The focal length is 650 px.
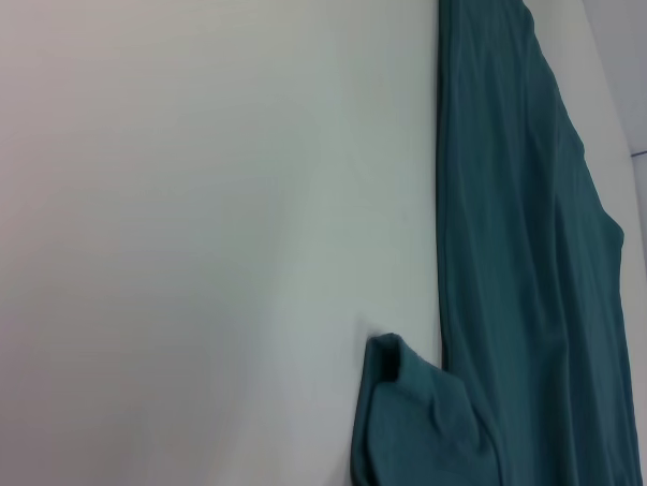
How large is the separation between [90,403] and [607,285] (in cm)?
69.5

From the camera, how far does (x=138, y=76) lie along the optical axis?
0.166m

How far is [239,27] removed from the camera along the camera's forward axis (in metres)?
0.210

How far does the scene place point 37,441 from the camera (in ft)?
0.406

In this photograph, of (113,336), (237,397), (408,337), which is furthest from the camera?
(408,337)

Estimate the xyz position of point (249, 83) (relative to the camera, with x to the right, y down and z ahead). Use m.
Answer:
(-0.024, -0.051, 0.209)

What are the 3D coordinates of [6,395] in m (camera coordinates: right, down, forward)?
(-0.058, 0.028, 0.121)

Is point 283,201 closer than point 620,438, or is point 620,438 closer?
point 283,201

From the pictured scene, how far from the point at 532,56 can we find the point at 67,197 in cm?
52.6

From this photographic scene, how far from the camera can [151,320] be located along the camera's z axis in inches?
6.05

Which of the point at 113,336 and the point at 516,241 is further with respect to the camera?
the point at 516,241

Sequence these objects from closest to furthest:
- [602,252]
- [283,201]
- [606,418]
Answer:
[283,201] → [606,418] → [602,252]

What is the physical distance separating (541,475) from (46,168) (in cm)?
34.3

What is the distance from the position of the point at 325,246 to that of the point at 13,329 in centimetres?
12.3

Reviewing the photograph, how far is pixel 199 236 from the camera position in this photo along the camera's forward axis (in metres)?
0.174

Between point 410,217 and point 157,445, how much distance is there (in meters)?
0.183

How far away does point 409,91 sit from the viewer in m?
0.332

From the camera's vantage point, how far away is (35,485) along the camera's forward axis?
122 mm

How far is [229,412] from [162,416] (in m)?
0.024

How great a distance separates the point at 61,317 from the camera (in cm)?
13.3

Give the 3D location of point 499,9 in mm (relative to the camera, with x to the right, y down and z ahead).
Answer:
(139, -185, 525)

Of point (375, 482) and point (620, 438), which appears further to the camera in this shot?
point (620, 438)

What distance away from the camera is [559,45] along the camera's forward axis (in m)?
0.772
